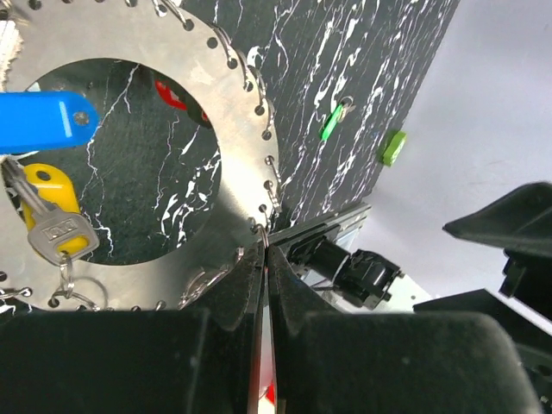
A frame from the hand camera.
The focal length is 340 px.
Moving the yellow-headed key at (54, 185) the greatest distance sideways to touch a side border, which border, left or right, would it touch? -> right
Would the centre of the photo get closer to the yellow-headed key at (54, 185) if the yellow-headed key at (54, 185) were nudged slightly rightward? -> yes
